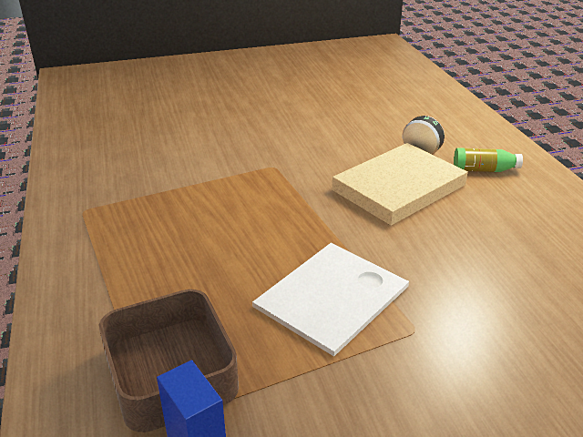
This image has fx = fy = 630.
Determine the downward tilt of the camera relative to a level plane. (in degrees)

35 deg

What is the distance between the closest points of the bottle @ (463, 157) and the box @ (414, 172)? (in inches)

0.7 inches

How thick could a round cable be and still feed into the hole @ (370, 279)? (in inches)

1.6 inches

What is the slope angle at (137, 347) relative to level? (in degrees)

0 deg

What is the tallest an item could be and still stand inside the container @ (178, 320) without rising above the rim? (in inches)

2.2 inches

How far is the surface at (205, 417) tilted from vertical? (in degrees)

0 deg

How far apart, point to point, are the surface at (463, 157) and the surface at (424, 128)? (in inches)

4.0 inches

